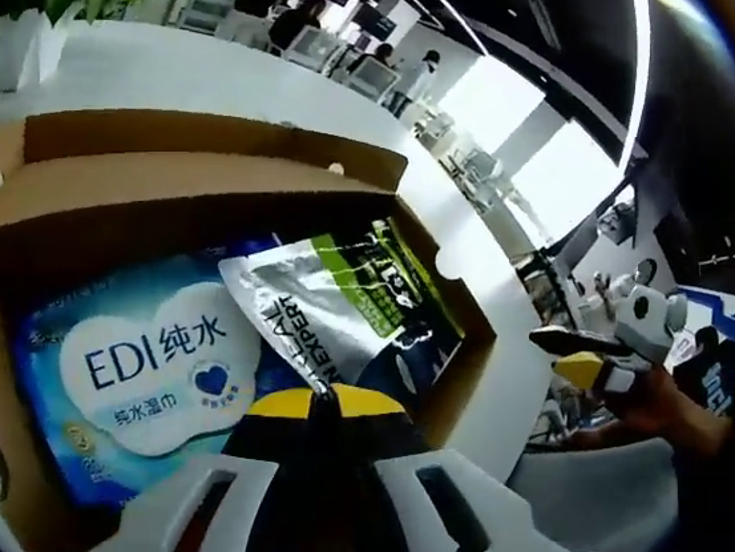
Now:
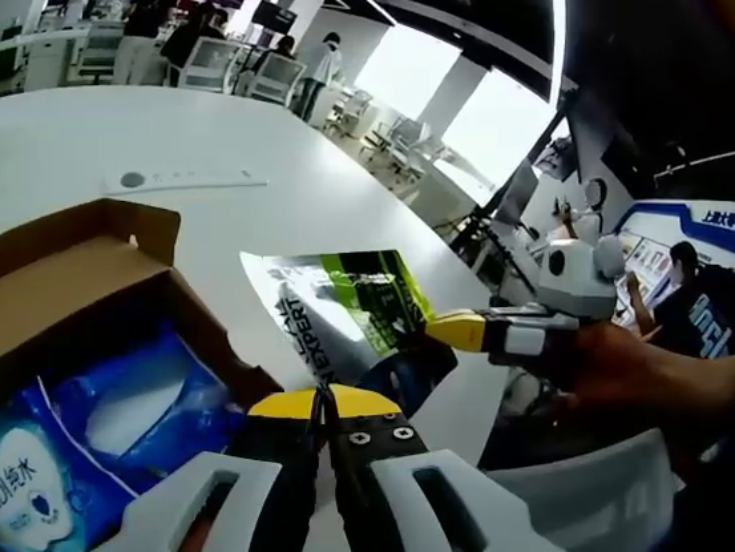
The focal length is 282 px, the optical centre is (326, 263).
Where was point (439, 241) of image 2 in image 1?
[508, 265]
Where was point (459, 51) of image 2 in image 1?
[542, 95]
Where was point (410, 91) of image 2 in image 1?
[490, 124]
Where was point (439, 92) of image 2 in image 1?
[517, 132]
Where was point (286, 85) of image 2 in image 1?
[378, 91]
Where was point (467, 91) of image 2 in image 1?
[543, 137]
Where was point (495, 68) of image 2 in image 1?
[574, 120]
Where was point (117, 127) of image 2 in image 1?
[261, 80]
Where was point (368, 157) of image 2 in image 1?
hidden
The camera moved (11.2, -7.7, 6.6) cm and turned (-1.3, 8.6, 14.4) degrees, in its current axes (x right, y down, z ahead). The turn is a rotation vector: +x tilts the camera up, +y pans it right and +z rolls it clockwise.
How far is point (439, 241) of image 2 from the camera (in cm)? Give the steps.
Same point in image 1: (508, 265)
Lens distortion: too large to triangulate
Depth ≈ 72.9 cm
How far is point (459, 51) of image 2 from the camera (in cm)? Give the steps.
Same point in image 1: (542, 95)
Lens distortion: too large to triangulate
Depth ≈ 355.0 cm
